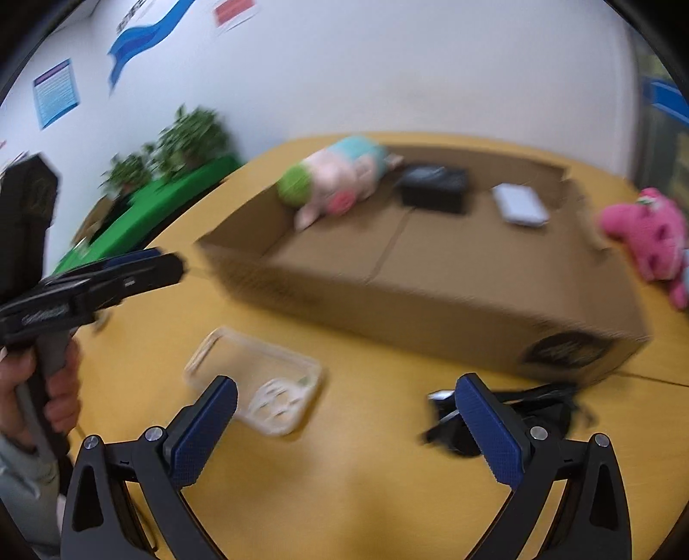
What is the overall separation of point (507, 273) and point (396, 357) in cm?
16.4

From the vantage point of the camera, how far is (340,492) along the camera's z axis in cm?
15.7

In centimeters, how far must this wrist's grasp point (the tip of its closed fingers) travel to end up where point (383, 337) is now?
9.9

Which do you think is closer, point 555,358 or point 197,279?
point 555,358

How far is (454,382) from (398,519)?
120 millimetres

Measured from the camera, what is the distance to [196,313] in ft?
1.057

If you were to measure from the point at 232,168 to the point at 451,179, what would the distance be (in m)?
1.187

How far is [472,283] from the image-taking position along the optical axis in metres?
0.261

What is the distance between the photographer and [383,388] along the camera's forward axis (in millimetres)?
211

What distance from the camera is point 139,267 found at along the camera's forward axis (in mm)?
113

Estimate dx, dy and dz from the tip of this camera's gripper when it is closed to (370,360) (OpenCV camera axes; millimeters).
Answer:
(23, 18, 102)

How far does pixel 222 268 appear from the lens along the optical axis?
25.8 cm

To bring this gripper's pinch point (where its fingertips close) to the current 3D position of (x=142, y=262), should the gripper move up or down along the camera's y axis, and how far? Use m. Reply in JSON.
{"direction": "up", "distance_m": 0.057}

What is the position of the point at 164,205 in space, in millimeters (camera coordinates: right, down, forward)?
(-762, -397, 883)

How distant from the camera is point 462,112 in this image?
2.066 ft

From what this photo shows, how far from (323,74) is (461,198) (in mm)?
801

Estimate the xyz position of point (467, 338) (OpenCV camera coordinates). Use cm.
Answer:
(8.7, 2.8, 17.2)

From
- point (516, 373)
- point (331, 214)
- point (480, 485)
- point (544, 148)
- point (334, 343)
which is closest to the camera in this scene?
point (480, 485)

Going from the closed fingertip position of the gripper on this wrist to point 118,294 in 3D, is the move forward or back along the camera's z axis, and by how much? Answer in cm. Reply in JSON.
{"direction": "back", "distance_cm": 2.3}

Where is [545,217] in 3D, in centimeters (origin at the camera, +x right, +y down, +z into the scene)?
(28.0, -11.3, 27.6)

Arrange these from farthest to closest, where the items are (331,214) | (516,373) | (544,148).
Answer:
(544,148) > (331,214) > (516,373)

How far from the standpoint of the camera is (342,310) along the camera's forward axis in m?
0.215

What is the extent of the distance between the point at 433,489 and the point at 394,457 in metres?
0.040

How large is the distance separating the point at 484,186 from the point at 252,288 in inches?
15.68

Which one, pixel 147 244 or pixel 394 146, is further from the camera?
pixel 147 244

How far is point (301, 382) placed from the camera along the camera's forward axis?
0.228m

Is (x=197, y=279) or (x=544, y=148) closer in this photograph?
(x=197, y=279)
